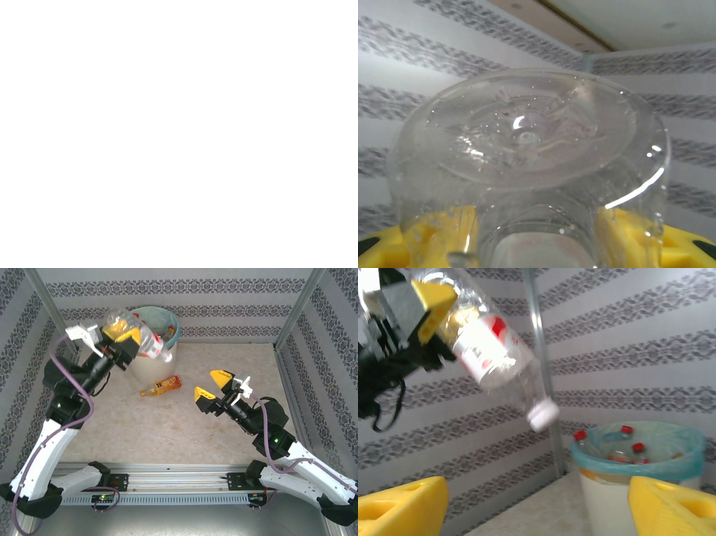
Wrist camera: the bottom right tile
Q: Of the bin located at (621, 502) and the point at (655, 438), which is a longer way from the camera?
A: the point at (655, 438)
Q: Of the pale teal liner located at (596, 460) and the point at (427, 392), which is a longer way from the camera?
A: the point at (427, 392)
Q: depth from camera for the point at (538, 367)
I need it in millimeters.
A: about 218 millimeters
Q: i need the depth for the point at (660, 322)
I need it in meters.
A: about 0.583 meters
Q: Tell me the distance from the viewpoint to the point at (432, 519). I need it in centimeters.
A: about 8.2 centimeters
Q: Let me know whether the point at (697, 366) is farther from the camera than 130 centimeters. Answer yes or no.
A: no
